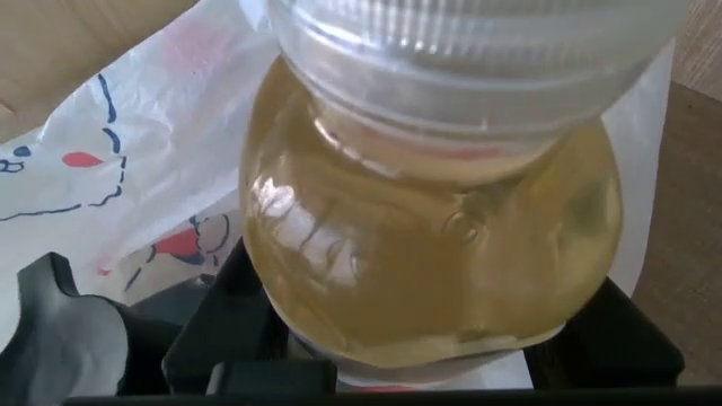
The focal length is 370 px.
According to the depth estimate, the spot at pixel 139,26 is 38cm from the camera.
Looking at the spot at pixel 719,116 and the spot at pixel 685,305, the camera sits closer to the spot at pixel 685,305.
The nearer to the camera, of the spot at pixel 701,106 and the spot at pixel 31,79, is the spot at pixel 701,106.
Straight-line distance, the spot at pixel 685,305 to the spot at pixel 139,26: 49cm.
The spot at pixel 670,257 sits 17cm from the camera.
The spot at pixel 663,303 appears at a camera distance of 16cm.
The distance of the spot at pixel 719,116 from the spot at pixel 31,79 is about 57cm.
